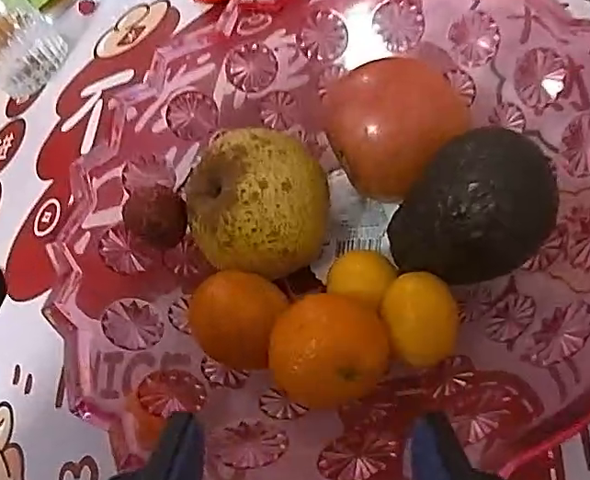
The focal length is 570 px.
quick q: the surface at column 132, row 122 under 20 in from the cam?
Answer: Yep.
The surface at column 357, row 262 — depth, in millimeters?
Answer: 235 mm.
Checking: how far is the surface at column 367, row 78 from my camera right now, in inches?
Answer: 9.5 in.
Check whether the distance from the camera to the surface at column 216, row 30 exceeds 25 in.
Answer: Nope.
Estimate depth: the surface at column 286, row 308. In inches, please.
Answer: 9.2 in.
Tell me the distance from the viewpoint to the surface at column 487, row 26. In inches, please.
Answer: 9.9 in.
